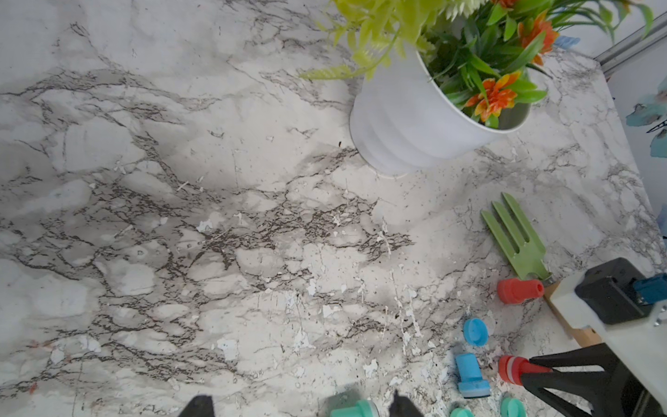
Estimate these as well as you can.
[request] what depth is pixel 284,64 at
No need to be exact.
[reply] 32 centimetres
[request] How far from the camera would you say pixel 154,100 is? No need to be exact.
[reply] 25 centimetres
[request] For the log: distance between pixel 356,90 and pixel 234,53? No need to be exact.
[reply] 13 centimetres
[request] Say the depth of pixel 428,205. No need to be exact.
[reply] 36 centimetres
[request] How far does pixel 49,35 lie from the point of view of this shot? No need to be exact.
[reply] 22 centimetres
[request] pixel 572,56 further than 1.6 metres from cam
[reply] no
